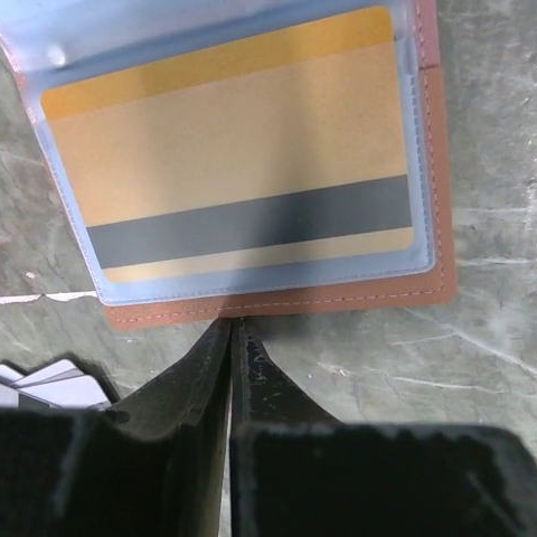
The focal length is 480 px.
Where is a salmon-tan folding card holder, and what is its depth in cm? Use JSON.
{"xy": [242, 134], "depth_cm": 11.4}
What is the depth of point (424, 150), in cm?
11.0
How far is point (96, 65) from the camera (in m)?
0.113
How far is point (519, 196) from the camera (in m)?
0.117
